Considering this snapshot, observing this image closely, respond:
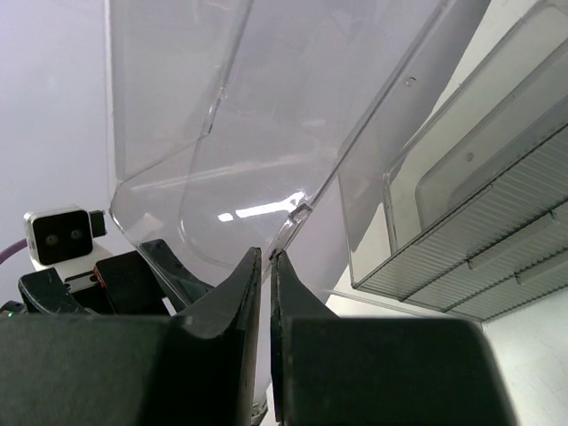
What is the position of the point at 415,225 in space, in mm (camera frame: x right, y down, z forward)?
(152, 9, 400)

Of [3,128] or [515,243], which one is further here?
[3,128]

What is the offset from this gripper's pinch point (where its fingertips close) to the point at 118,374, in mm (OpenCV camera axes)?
(-12, 1, -112)

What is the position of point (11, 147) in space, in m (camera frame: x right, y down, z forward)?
(-0.408, -0.106, 0.514)

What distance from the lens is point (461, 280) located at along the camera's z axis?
0.287m

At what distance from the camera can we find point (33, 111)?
0.505 metres

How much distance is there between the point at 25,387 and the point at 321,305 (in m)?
0.068

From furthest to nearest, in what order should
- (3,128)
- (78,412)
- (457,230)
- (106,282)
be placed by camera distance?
(3,128) > (106,282) > (457,230) > (78,412)

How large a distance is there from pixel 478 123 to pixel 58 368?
1.373ft

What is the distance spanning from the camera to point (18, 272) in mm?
554

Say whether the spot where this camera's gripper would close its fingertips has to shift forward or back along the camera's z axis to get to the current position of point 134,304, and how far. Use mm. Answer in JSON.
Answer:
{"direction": "forward", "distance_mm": 119}

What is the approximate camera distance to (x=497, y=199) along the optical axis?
214mm

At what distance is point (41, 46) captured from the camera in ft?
1.575

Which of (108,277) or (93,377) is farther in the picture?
(108,277)

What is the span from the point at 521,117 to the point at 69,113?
0.588 meters

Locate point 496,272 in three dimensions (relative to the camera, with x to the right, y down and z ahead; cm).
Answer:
(16.8, 4.3, 27.3)

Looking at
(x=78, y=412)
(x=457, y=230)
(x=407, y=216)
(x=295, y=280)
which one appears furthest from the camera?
(x=407, y=216)

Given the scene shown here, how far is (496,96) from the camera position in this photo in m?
0.339

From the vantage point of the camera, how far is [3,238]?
1.818 feet

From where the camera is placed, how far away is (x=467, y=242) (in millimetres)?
247

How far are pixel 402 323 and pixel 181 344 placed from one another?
3.1 centimetres

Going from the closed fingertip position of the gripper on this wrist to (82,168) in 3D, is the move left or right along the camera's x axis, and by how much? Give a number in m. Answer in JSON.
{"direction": "left", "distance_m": 0.316}

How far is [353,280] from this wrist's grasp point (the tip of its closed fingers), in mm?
188

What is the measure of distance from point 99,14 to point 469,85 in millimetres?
490

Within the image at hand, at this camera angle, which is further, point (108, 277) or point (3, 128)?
point (3, 128)

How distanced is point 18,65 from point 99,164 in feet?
0.544

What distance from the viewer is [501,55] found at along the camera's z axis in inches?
12.21
